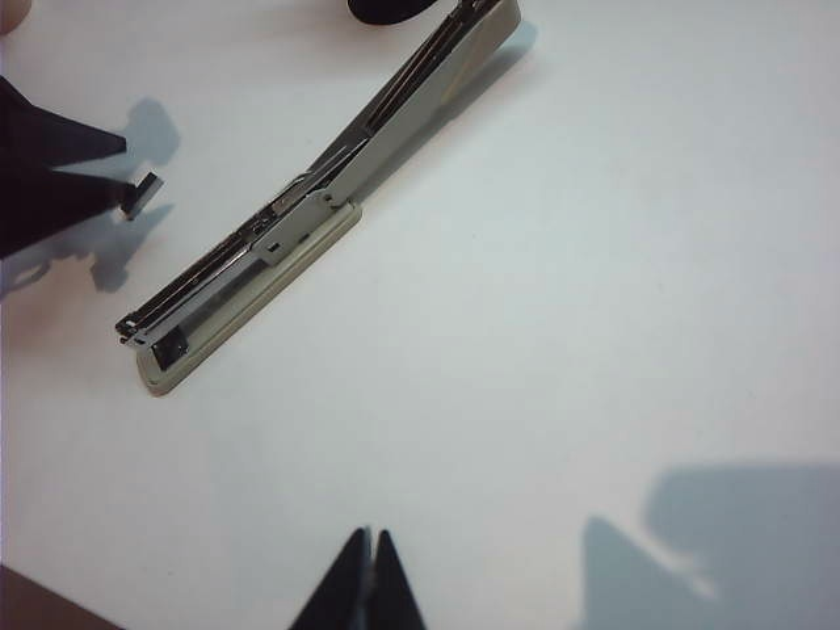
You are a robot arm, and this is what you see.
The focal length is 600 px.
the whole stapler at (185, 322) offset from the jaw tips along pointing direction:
0.23 m
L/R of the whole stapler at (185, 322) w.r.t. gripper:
left
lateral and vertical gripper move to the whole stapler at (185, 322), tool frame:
left by 0.14 m, then down by 0.10 m
